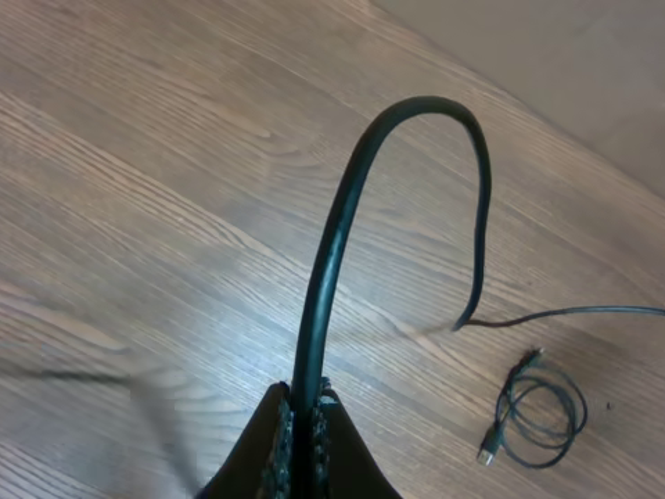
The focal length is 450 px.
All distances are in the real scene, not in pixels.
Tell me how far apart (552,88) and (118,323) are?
619mm

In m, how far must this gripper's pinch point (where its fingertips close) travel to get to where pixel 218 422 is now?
0.386

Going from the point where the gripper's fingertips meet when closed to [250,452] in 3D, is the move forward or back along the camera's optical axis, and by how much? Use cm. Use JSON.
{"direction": "back", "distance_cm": 3.0}

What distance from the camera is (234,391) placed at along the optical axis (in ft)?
1.477

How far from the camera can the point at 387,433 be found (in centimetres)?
48.8

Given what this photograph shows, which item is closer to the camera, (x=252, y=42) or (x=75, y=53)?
(x=75, y=53)

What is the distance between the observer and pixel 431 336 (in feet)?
1.742

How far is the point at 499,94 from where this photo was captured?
65.1cm

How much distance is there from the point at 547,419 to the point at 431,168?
13.28 inches

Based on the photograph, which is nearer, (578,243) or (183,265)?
(183,265)

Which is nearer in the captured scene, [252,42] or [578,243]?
[252,42]

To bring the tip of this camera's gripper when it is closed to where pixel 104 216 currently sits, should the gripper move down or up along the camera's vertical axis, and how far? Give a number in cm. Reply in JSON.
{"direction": "up", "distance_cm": 6.7}

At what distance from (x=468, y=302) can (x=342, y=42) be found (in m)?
0.371

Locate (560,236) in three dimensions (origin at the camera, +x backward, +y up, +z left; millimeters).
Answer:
(-623, 18, -307)

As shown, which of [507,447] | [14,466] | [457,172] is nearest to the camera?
[14,466]

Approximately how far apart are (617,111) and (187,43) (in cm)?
56.1

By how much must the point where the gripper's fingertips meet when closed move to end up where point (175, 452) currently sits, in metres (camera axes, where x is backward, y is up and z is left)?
(-0.327, -0.161, 0.145)

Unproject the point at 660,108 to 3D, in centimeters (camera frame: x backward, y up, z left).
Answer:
(-58.8, 17.9, -41.5)

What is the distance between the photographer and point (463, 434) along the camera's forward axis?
0.515 m

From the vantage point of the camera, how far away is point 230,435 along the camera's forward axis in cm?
44.0

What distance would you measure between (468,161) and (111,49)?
18.02 inches

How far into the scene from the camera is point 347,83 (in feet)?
1.891

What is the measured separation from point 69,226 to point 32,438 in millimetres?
200

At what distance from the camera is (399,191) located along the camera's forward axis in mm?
563

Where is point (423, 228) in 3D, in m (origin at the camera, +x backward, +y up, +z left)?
(-0.561, 0.026, -0.111)

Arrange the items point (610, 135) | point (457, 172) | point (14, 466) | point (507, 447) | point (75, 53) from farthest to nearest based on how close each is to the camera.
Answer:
point (610, 135)
point (457, 172)
point (507, 447)
point (75, 53)
point (14, 466)

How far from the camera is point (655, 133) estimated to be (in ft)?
2.032
